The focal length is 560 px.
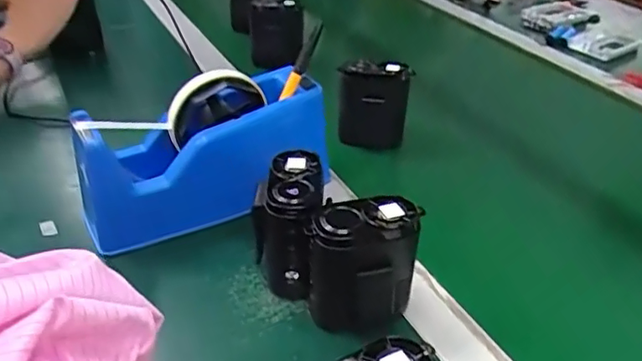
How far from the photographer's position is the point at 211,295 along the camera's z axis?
1.284 ft

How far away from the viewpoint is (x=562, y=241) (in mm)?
857

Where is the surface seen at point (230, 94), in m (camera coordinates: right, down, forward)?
(-0.075, -0.071, 0.458)

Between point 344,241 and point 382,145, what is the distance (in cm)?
29.7

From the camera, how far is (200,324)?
1.208ft

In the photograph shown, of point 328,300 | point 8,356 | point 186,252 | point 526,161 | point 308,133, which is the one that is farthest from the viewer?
point 526,161

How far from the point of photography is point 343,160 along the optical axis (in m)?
0.62

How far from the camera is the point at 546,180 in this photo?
830 mm

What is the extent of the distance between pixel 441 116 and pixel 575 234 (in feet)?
1.22

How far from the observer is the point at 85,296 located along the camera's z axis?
235 mm

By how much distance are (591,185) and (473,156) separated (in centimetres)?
25.5

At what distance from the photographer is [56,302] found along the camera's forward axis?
21.8 cm

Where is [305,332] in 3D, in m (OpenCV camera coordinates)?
(-0.010, 0.101, 0.372)

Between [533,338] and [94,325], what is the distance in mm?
801

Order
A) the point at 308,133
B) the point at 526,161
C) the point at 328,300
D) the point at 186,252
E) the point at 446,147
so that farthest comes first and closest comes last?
the point at 526,161, the point at 446,147, the point at 308,133, the point at 186,252, the point at 328,300

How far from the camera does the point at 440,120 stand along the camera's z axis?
2.124 feet

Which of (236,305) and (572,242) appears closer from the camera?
(236,305)

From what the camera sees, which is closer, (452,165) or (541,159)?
(452,165)

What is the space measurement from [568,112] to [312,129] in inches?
18.17

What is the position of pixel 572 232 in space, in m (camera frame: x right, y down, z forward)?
(0.388, 0.081, 0.861)

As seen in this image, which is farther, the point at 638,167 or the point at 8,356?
the point at 638,167

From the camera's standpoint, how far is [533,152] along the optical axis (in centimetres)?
80.1
